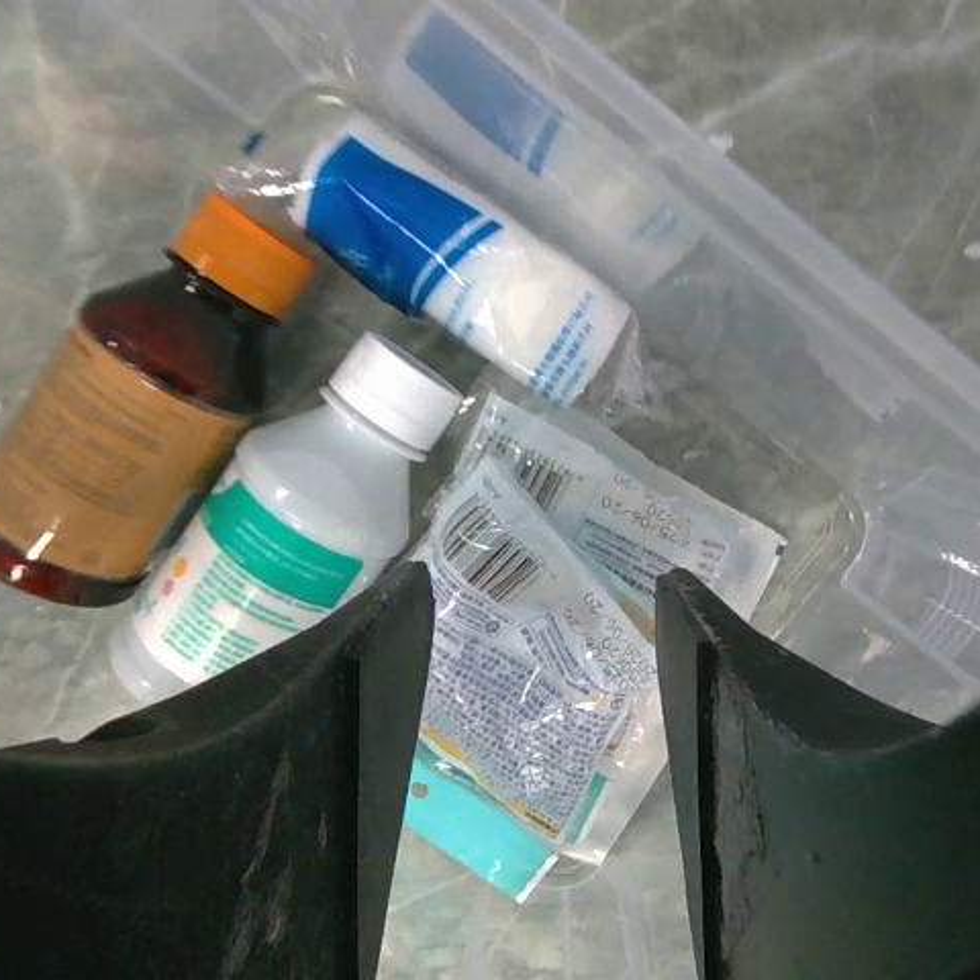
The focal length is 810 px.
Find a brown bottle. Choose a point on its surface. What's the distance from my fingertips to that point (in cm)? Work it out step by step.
Where the fingertips would meet: pixel (557, 575), depth ≈ 14.9 cm
Brown bottle: pixel (143, 399), depth ≈ 17.5 cm
Ahead = object depth − fingertip depth = 17.5 − 14.9 = 2.6 cm
Right of the fingertips ≈ -9.2 cm
Down from the fingertips ≈ -3.6 cm
Total distance = √(ahead² + right² + down²) = √(2.6² + (-9.2)² + (-3.6)²) = 10.2 cm
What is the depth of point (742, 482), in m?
0.227
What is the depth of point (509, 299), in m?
0.185
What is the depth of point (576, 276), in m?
0.188
